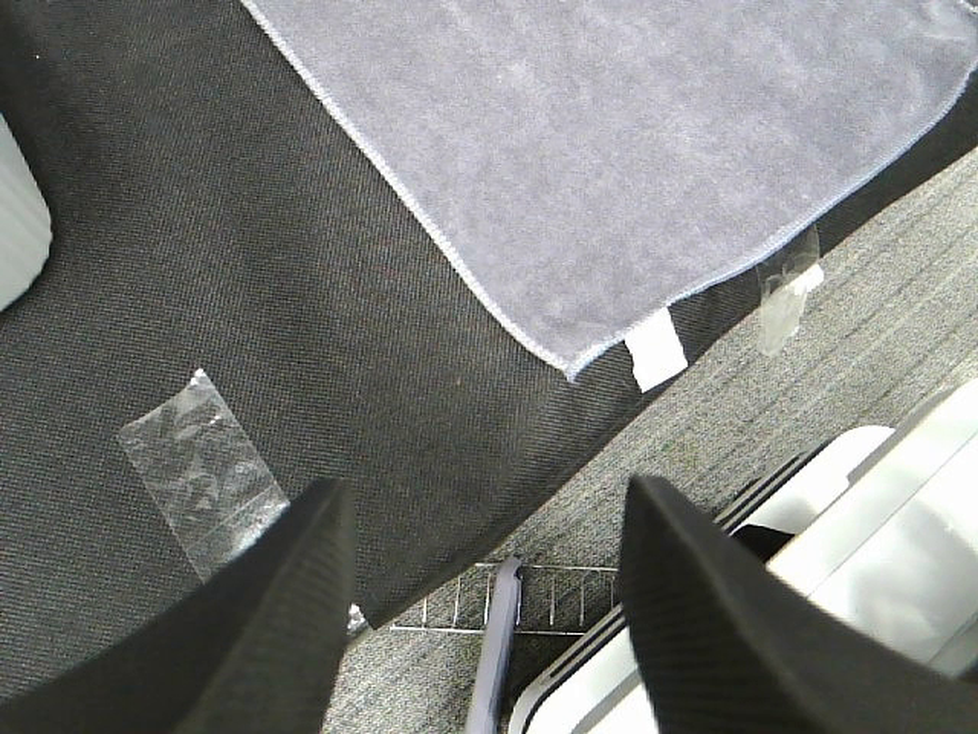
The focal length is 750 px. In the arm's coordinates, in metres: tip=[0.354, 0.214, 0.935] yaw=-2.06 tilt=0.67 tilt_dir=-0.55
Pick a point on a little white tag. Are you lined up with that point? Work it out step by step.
Little white tag: pixel (659, 350)
Where the gripper would land, going straight down: (452, 556)
Gap right in the image ≈ 0.095 m
Gap up in the image ≈ 0.092 m
Image right, in the arm's axes = (cos(yaw), sin(yaw)) = (cos(-2.06), sin(-2.06)) = (-0.470, -0.883)
Image up, in the arm's axes = (-sin(yaw), cos(yaw)) = (0.883, -0.470)
Move = gap right × image right + gap up × image up = 0.095 × (-0.470, -0.883) + 0.092 × (0.883, -0.470) = (0.037, -0.127) m
Goal = tip + move = (0.354, 0.214) + (0.037, -0.127) = (0.391, 0.087) m
Length of the move = √(0.037² + (-0.127)²) = 0.132 m
Lined up (within 0.02 m)? 0.132 ≥ 0.02, so no
